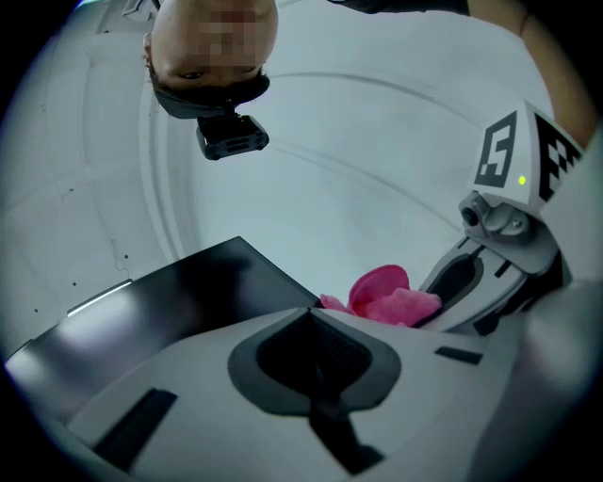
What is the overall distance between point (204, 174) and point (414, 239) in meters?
1.452

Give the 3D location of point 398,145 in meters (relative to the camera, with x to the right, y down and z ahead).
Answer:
(0.252, -0.258, 0.297)

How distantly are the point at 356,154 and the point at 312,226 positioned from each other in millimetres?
310

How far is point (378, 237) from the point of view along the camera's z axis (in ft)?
1.422

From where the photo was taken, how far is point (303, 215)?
581 mm

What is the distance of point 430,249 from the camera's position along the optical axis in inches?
13.48

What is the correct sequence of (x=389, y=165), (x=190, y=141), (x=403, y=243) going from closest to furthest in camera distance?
(x=389, y=165), (x=403, y=243), (x=190, y=141)

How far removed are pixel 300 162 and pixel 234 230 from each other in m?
0.750

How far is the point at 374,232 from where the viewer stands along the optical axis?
43.5 centimetres

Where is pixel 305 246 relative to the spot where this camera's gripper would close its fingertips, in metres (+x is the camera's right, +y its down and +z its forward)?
(0.000, -0.031, 0.532)

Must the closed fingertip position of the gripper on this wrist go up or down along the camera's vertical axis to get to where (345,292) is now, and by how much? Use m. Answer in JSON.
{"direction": "down", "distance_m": 0.176}

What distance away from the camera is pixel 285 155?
0.515m

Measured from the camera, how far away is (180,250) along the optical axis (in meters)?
1.531

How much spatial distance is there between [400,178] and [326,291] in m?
0.565

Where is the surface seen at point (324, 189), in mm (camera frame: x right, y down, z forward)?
(73, -183, 483)

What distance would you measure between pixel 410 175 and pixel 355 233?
0.249m

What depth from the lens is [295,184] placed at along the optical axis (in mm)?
545

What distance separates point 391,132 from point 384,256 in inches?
14.90

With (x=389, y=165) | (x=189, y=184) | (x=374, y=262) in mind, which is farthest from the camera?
(x=189, y=184)

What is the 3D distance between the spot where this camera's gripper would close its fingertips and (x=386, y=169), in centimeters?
41.1

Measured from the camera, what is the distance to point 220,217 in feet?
3.511

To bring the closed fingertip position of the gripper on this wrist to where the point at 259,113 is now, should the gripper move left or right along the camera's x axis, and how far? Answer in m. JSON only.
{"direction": "left", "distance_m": 0.207}

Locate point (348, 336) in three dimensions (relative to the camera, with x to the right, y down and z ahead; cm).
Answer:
(2.5, 5.4, 7.0)

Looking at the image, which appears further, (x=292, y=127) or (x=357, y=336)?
(x=292, y=127)

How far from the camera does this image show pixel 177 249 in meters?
1.494

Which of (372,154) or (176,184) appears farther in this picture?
(176,184)

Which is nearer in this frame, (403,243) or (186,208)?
(403,243)
